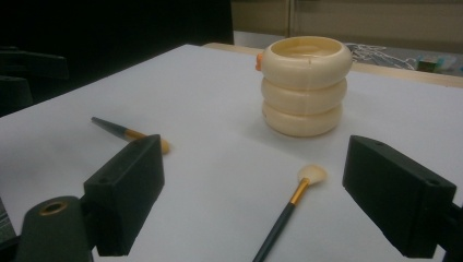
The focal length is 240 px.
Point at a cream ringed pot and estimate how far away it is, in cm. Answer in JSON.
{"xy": [306, 61], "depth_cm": 24.2}
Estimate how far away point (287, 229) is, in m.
0.204
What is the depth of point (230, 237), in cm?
20.5
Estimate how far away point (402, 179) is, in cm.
7.0
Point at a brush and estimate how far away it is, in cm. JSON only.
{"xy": [312, 173], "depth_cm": 24.2}
